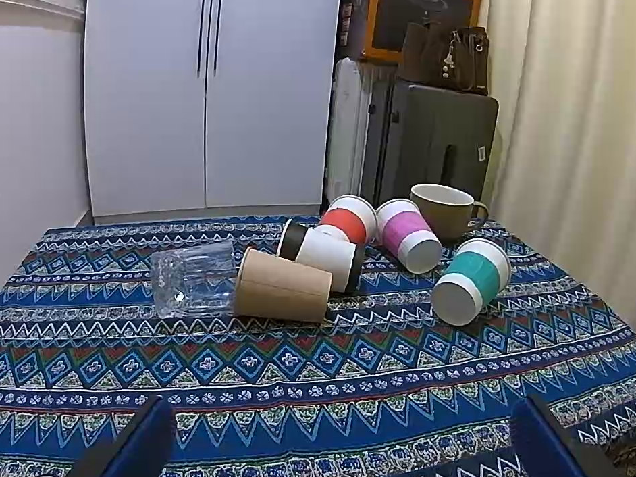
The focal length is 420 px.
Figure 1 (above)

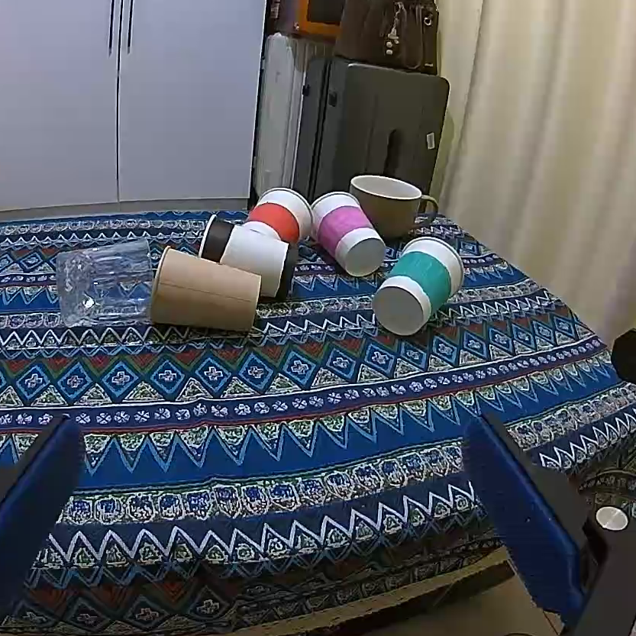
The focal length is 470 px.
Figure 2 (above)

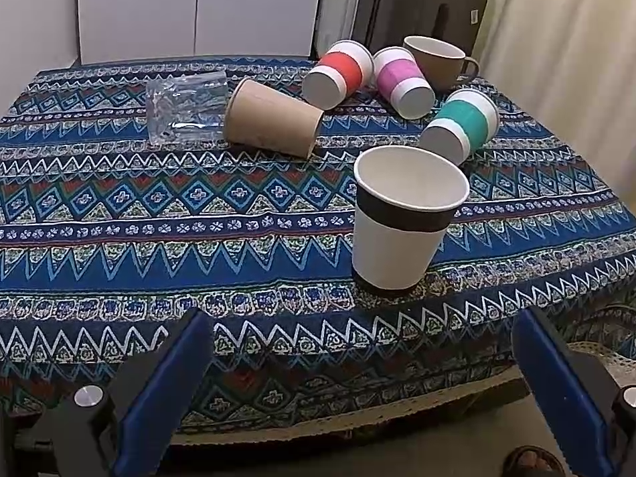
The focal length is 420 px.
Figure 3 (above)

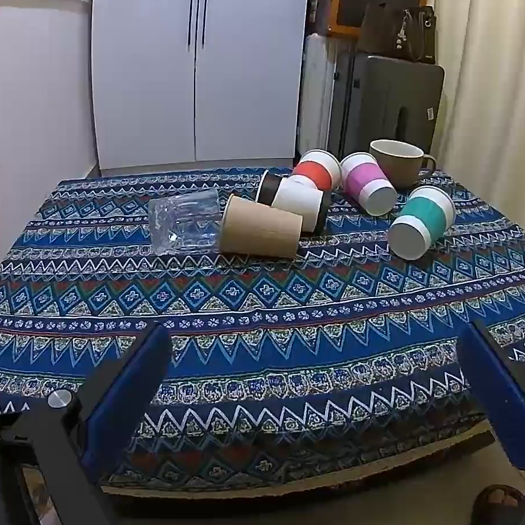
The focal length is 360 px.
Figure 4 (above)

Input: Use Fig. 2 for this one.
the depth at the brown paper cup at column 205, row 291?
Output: Roughly 38.5 cm.
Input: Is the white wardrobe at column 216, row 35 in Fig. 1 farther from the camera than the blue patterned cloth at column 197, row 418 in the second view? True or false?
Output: True.
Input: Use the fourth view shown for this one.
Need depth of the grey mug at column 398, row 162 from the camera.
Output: Roughly 58.6 cm.
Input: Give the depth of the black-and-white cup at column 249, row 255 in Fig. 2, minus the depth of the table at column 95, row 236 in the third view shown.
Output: 16.0 cm.
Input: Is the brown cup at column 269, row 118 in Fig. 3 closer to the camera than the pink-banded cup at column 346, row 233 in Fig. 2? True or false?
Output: True.
